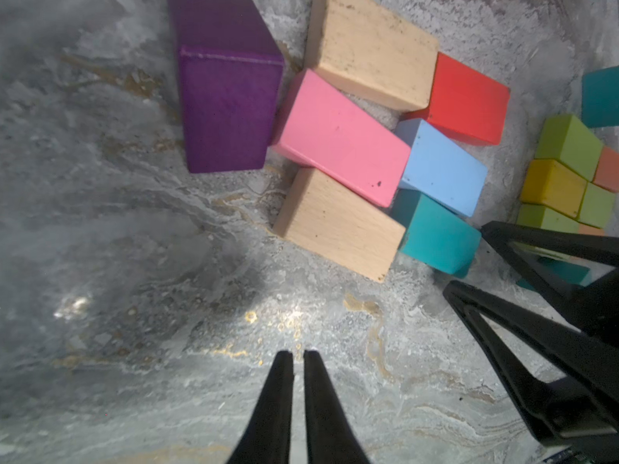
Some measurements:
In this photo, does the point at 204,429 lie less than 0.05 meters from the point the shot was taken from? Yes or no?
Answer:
No
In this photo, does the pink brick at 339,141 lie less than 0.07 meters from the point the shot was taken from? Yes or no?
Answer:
No
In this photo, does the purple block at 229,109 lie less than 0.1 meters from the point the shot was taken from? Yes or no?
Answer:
Yes
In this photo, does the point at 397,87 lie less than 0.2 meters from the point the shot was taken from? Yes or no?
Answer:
Yes
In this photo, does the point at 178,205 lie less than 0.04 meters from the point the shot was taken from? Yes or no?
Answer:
No
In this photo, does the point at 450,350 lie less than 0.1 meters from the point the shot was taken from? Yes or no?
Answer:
No
